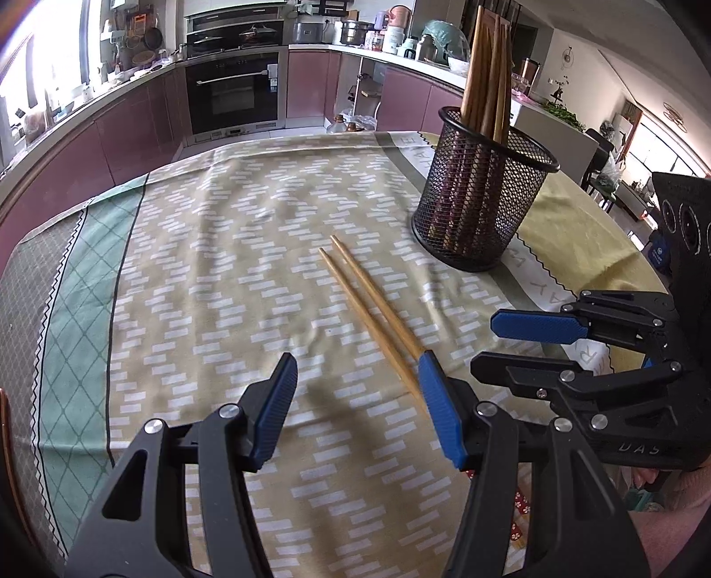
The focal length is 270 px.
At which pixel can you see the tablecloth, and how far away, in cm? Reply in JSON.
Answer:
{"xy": [222, 267], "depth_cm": 16.5}

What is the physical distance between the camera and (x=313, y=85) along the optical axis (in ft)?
5.97

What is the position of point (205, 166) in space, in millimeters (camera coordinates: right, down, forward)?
(-159, -127, 233)

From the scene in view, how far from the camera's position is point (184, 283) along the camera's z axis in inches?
5.99

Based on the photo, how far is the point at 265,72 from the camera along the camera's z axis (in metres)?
1.57

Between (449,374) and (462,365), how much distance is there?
0.035 ft

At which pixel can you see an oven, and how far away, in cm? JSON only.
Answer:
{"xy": [236, 94], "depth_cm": 162.9}

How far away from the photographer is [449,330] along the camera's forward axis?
0.16 m

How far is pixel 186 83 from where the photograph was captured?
4.403 ft

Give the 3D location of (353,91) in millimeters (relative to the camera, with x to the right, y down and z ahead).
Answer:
(-31, -1303, 1488)

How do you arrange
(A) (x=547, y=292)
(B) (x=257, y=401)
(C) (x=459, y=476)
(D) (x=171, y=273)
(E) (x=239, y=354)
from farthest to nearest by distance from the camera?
(A) (x=547, y=292) → (D) (x=171, y=273) → (E) (x=239, y=354) → (C) (x=459, y=476) → (B) (x=257, y=401)

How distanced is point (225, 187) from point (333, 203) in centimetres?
10.2

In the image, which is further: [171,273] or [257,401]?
[171,273]

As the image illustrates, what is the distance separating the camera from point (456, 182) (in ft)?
0.51

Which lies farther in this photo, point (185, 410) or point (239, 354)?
point (239, 354)

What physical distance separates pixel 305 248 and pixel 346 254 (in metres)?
0.03

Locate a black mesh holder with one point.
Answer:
[482, 200]

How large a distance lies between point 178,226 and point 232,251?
63mm

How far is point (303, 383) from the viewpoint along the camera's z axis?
0.13 metres

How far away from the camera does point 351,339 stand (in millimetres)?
147
